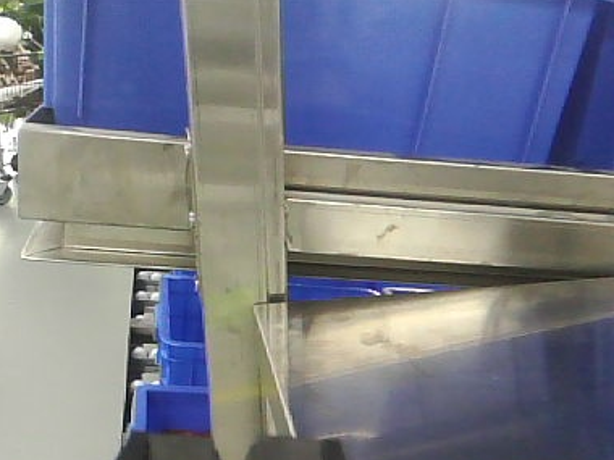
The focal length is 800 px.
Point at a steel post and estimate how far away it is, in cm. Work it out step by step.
Location: (233, 191)
Edge pixels: (194, 234), (282, 231)
Apparent span = √((282 − 194)² + (234 − 231)²) = 88 px
Actual span ≈ 6.2 cm
Depth = focal length × actual span / apparent span = 800 × 6.2 / 88 = 56.4 cm
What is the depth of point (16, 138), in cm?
57.4
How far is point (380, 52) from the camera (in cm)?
64.8
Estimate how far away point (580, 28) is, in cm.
65.5
